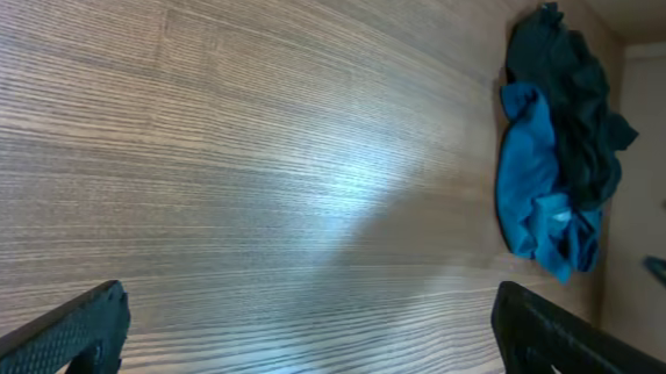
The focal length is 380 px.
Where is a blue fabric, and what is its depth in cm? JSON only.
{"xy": [551, 232], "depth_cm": 59.4}
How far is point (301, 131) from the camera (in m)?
0.324
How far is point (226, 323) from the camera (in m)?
0.288
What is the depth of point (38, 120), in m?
0.214
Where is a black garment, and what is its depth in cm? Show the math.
Position in the image: (551, 60)
Edges: (525, 20), (616, 188)
Size in pixels = sqrt((616 - 525)**2 + (188 - 20)**2) = 191 px
Actual size ~ 28.2 cm
Depth = focal length * actual size / size in pixels = 380 * 28.2 / 191 = 56.1 cm
